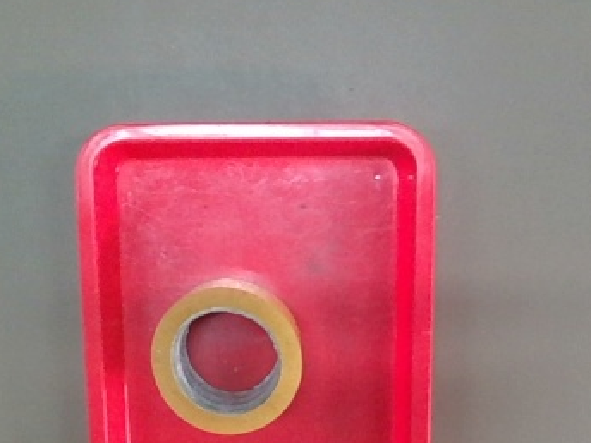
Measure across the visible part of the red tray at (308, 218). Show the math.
True span ≈ 26.4 cm
Endpoints: (85, 334), (430, 334)
Span in the image = 430 - 85 = 345 px
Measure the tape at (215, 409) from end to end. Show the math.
True span ≈ 11.5 cm
Endpoints: (226, 279), (226, 433)
Span in the image = 433 - 279 = 154 px
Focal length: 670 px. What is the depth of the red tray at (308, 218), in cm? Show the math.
Distance = focal length · true span / span in the image = 670 · 26.4 / 345 = 51.3 cm
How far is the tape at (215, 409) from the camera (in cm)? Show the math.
Distance = focal length · true span / span in the image = 670 · 11.5 / 154 = 50.0 cm
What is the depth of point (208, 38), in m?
0.50
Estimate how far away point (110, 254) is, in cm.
51.6
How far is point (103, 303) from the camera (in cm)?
51.3
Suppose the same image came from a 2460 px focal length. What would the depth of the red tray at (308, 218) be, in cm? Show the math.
Distance = focal length · true span / span in the image = 2460 · 26.4 / 345 = 188.2 cm
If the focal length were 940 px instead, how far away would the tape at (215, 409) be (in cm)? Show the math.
Distance = focal length · true span / span in the image = 940 · 11.5 / 154 = 70.2 cm
